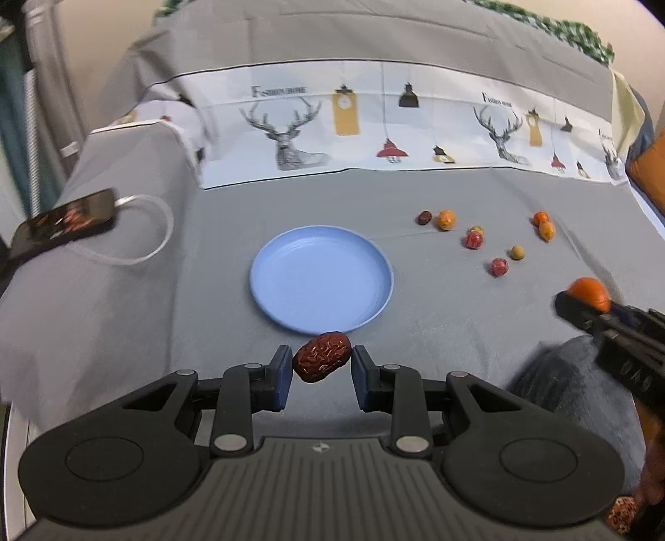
[INFO] range to point (64, 295): 234 mm
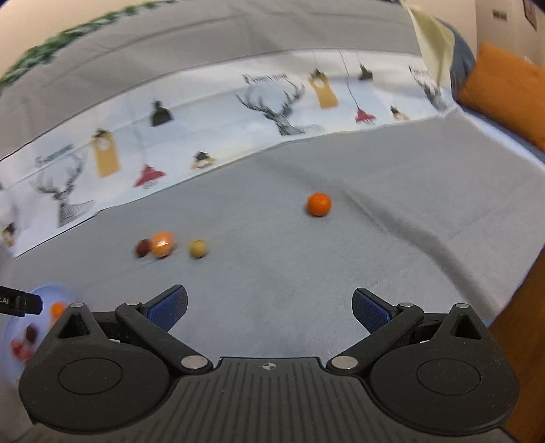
[INFO] range to point (206, 137): 597 mm
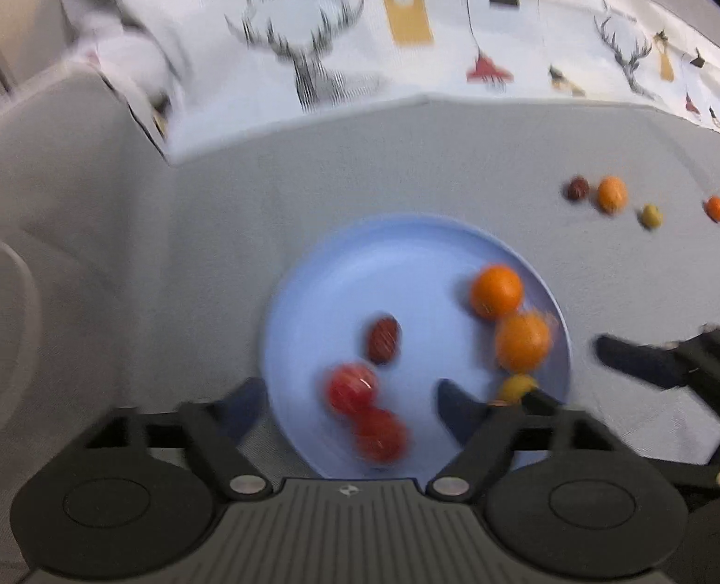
[INFO] range to point (219, 476): 60 mm
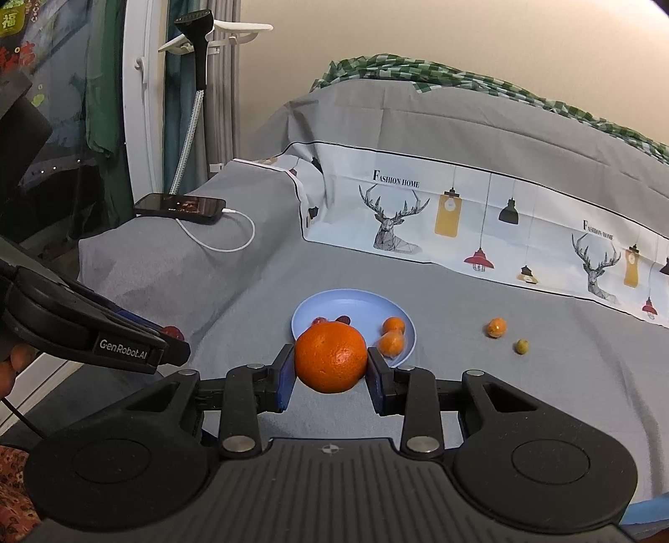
[INFO] range to point (508, 223): 729 mm
